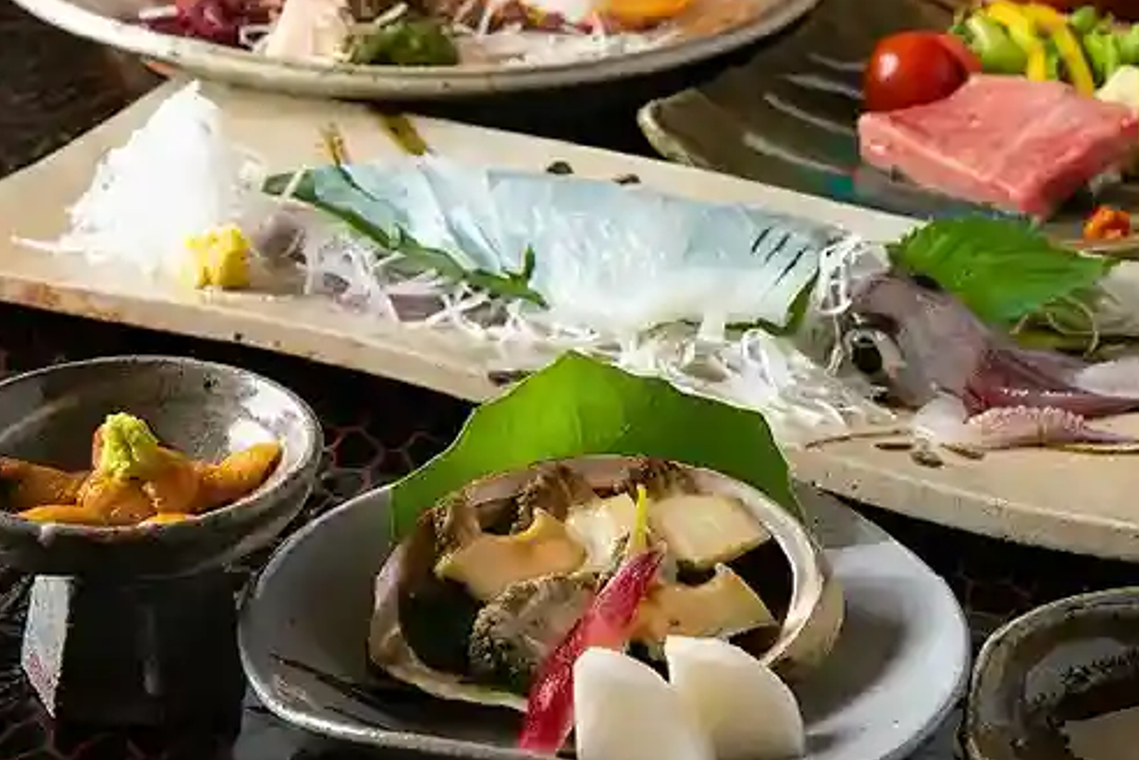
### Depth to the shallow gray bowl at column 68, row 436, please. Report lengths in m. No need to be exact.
0.88 m or so.

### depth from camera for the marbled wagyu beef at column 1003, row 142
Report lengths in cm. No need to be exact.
Roughly 116 cm from the viewpoint.

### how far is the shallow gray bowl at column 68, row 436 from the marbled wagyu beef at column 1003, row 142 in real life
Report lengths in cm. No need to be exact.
roughly 39 cm

